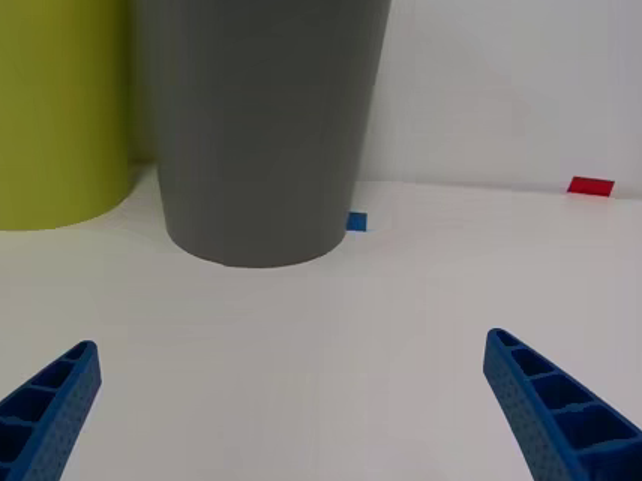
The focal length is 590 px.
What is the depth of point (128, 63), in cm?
50.6
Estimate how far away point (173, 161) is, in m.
0.438
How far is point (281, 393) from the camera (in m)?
0.329
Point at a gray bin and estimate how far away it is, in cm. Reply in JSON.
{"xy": [258, 99], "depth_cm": 38.9}
